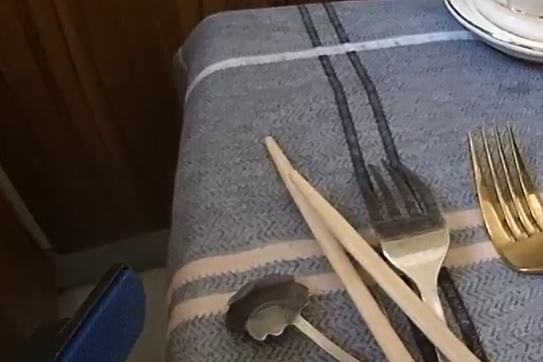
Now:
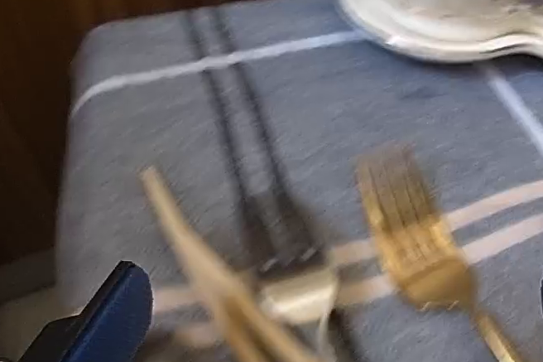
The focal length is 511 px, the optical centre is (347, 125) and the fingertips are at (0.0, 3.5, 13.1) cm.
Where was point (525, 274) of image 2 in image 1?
out of view
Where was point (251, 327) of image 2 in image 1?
[366, 279]
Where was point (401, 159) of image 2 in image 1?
[504, 142]
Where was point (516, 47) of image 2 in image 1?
out of view
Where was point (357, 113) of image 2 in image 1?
[462, 102]
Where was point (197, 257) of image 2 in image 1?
[317, 215]
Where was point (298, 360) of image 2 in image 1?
[409, 311]
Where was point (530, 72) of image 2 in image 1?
out of view
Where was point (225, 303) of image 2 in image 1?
[343, 257]
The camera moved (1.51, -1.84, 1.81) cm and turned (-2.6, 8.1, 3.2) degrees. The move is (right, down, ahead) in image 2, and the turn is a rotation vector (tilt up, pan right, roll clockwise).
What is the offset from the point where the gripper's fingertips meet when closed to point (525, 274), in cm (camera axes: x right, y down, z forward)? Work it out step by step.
In image 1: out of view, so can't triangulate
Depth ≈ 16.7 cm
Right of the camera ≈ 6.3 cm
Down from the camera ≈ 5.3 cm
Offset = (right, down, depth) - fingertips = (6.3, 5.3, 16.7) - (0.0, 3.5, 13.1) = (6.3, 1.8, 3.6) cm
Between the fingers? no
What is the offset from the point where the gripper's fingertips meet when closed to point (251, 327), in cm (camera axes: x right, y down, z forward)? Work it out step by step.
In image 1: (366, 279)
Lens distortion: too large to triangulate
Depth ≈ 13.7 cm
Right of the camera ≈ -2.8 cm
Down from the camera ≈ 5.8 cm
Offset = (right, down, depth) - fingertips = (-2.8, 5.8, 13.7) - (0.0, 3.5, 13.1) = (-2.8, 2.3, 0.6) cm
Between the fingers? no
